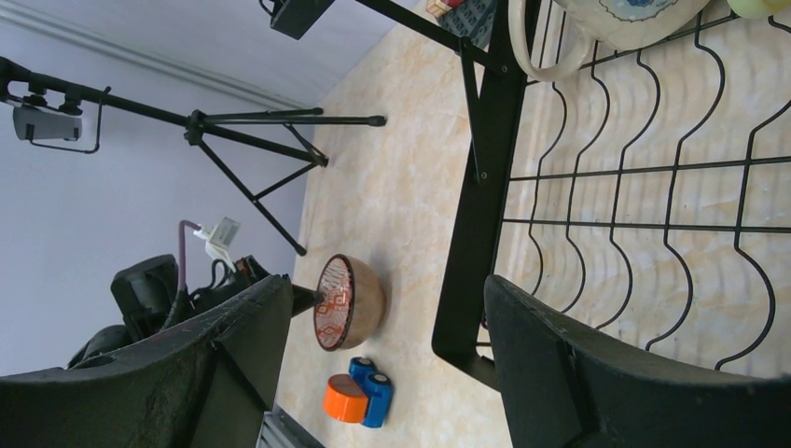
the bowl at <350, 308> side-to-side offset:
5.1 cm to the left
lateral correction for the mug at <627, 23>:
right
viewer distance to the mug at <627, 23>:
25.8 cm
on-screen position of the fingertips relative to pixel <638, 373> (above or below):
above
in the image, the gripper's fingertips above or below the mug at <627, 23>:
below
